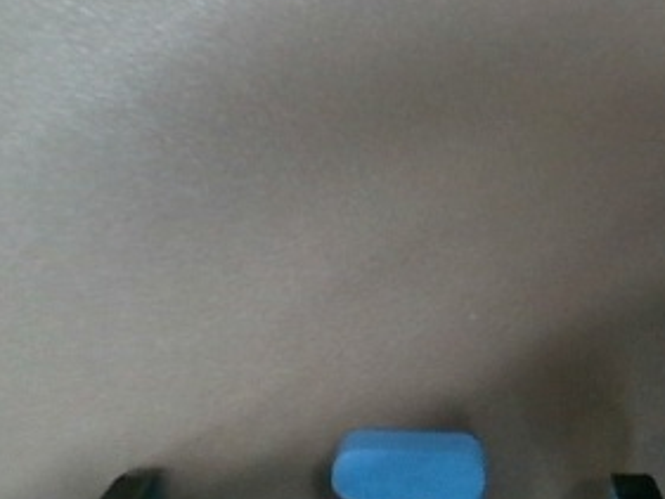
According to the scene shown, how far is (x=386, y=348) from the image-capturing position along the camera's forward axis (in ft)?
0.493

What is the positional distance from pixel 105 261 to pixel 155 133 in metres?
0.022

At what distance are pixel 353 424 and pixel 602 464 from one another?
0.042 m

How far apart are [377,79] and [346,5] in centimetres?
1.2

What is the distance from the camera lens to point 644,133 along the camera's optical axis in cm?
13.9

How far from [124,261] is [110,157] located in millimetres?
17

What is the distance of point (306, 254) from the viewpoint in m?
0.148

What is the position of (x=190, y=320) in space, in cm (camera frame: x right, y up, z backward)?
(-2.2, -1.1, -15.2)

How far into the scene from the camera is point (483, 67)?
0.138m

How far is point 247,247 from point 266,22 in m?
0.035

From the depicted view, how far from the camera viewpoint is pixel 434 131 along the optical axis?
0.463 feet

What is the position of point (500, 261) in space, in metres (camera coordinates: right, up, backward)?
(0.027, -0.002, -0.145)

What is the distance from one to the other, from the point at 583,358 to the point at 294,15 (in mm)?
72

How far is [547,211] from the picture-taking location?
14.3cm

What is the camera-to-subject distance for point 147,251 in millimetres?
149

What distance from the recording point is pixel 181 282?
0.493ft

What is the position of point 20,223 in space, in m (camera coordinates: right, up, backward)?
(-0.048, 0.004, -0.150)

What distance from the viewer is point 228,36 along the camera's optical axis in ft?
0.460
